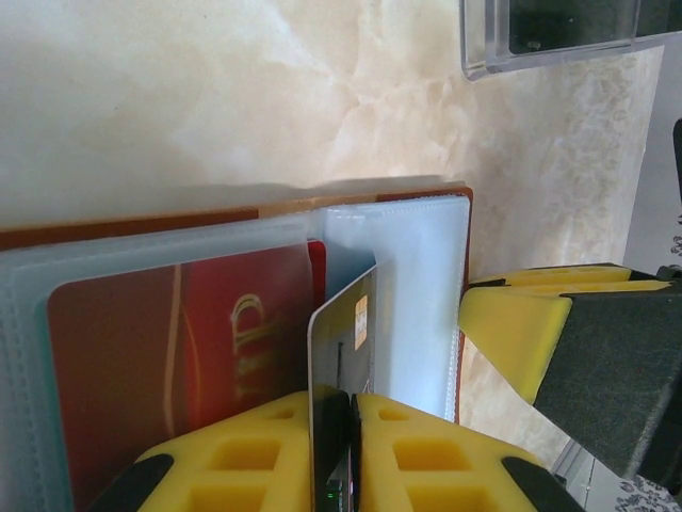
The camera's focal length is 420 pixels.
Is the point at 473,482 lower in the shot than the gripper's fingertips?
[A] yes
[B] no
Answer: [A] yes
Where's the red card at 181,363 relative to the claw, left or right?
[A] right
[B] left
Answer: [B] left
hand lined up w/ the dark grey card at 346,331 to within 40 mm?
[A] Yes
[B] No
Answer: [A] Yes
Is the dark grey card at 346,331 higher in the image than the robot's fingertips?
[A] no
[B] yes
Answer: [B] yes
